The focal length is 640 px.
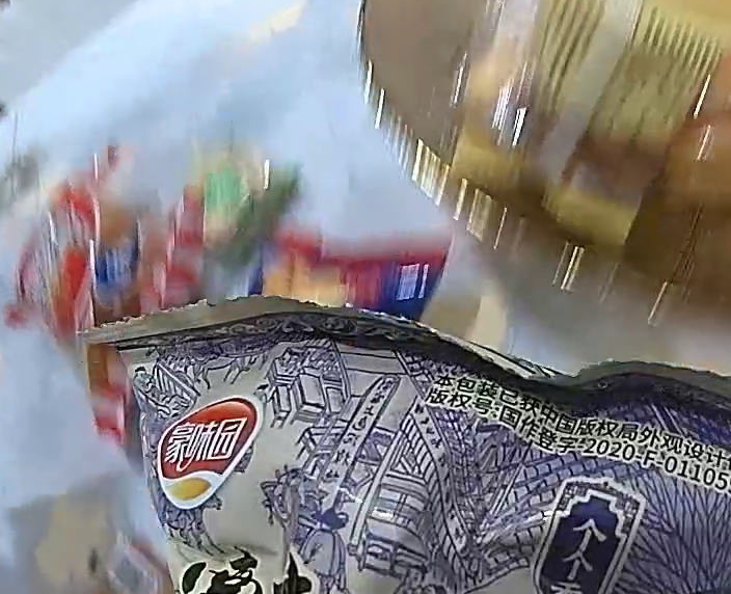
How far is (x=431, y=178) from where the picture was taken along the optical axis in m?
0.254

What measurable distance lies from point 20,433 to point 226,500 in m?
0.272

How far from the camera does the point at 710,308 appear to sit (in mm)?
194

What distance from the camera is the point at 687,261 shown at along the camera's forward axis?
0.199m

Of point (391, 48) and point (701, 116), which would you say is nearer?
point (701, 116)

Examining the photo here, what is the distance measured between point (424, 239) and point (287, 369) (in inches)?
6.30

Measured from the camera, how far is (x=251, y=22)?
38.4 cm

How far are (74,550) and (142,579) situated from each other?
0.049 metres

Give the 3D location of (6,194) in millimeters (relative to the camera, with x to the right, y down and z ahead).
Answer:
(-274, -93, 440)

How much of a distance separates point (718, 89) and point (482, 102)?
0.074 meters

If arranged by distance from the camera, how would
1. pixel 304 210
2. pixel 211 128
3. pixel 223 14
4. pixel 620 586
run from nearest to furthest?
pixel 620 586 < pixel 304 210 < pixel 211 128 < pixel 223 14

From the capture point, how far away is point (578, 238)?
211 millimetres

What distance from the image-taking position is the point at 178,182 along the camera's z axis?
1.064 feet

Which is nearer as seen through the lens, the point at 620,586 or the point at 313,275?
the point at 620,586

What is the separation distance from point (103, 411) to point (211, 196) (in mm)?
112

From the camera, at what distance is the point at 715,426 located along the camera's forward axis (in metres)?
0.073

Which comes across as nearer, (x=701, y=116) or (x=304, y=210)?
(x=701, y=116)

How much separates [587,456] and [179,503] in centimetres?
6.4

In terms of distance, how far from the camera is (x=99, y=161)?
0.383m

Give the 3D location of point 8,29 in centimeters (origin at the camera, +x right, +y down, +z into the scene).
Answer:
(-38.8, -32.4, 59.6)

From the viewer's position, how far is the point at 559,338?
0.215 metres

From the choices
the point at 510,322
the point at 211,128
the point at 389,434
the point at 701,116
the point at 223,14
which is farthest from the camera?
the point at 223,14

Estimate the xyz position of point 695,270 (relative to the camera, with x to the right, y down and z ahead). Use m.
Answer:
(0.110, -0.014, 0.197)
